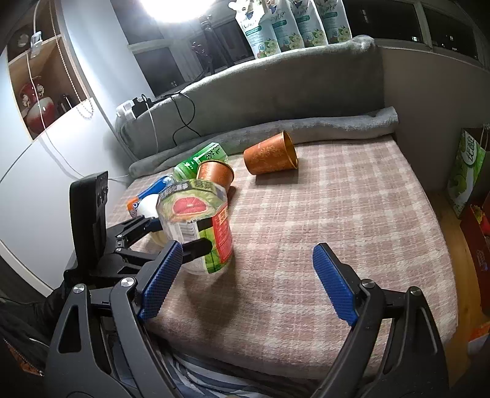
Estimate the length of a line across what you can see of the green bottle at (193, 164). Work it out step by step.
Actual span ~ 12.3 cm
Opposite edges: (173, 176), (223, 149)
Span in the image = sqrt((223 - 173)**2 + (176 - 149)**2) = 57 px
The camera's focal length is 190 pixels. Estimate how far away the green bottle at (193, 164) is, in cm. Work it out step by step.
Distance from the camera = focal length * actual span / span in the image = 190 * 12.3 / 57 = 41.0 cm
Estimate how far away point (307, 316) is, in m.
0.154
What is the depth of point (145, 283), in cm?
6.8
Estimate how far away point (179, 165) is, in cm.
38.0
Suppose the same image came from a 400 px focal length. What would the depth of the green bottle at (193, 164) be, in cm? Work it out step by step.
Distance from the camera = focal length * actual span / span in the image = 400 * 12.3 / 57 = 86.3 cm
